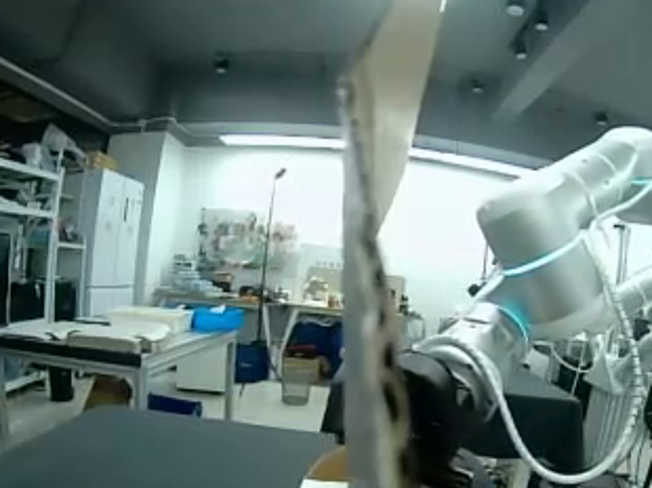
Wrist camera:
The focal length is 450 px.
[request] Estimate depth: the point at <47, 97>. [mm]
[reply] That's 3407 mm.
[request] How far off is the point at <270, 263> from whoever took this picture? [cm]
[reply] Looks like 489.0 cm.
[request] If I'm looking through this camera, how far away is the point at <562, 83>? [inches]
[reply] Close to 153.2 in.
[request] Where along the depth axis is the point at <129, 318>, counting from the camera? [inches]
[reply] Maybe 68.8 in.
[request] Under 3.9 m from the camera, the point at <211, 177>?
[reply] no
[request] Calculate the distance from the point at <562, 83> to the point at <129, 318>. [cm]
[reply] roughly 433.9 cm
